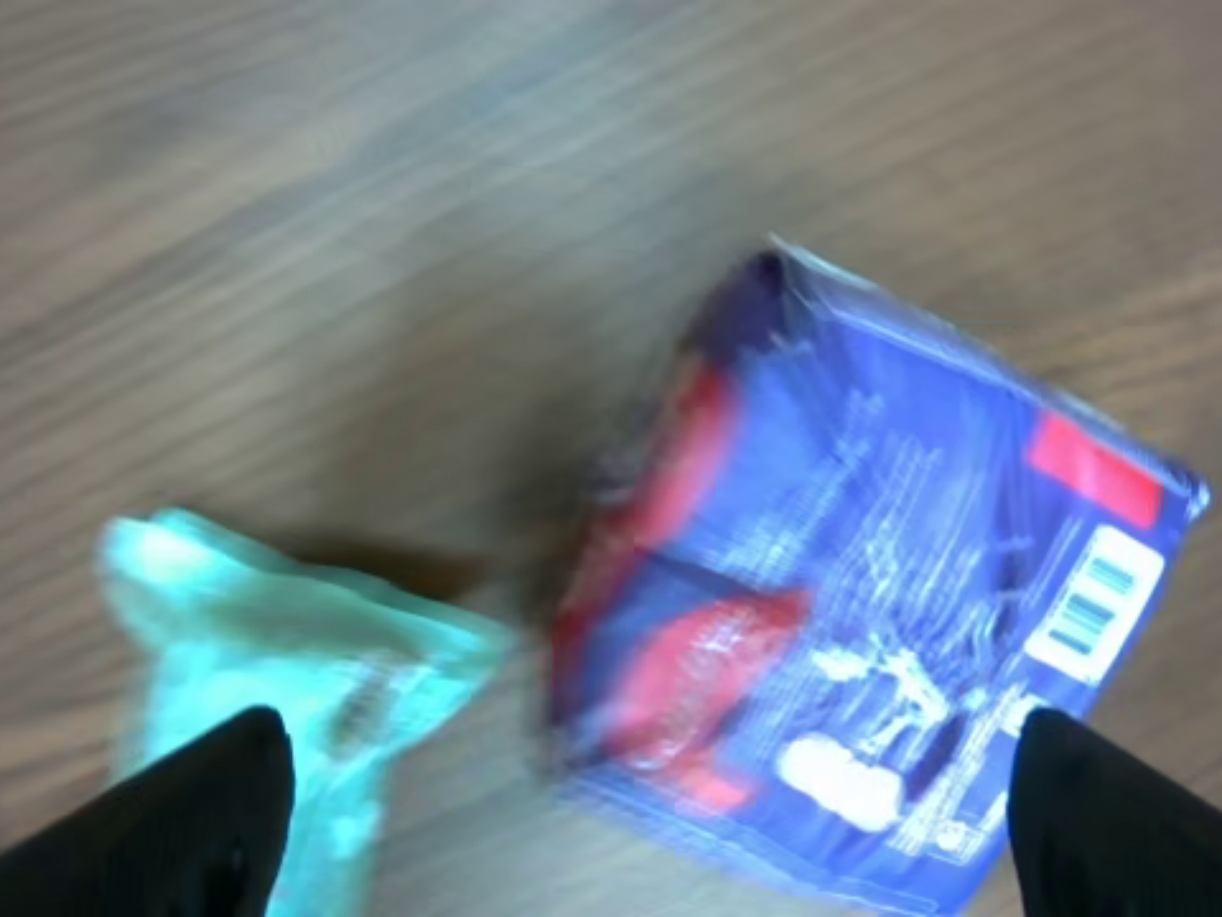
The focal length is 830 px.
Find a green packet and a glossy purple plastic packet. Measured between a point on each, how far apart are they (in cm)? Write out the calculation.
Green packet: pixel (286, 635), depth ≈ 18.9 cm
Glossy purple plastic packet: pixel (879, 551), depth ≈ 17.9 cm
Gap across the image ≈ 13.4 cm
Depth gap = 18.9 − 17.9 = 1.0 cm
Straight-line distance = √(gap across the image² + depth gap²) = √(13.4² + 1.0²) = 13.4 cm
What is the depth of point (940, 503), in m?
0.178
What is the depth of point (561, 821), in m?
0.243
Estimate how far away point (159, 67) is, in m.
0.188
